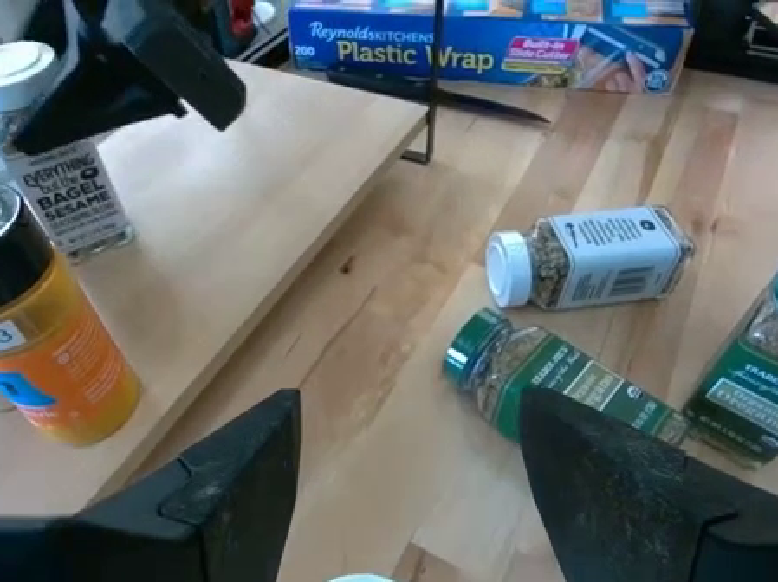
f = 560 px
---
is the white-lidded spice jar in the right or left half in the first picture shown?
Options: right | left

right

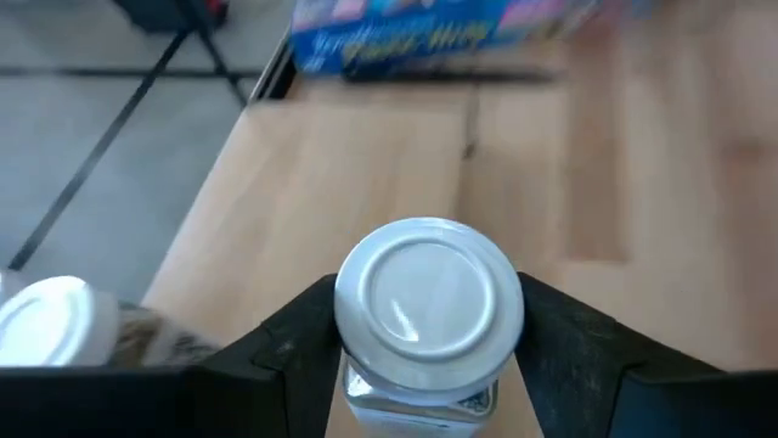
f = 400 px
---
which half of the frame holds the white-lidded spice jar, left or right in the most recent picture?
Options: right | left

left

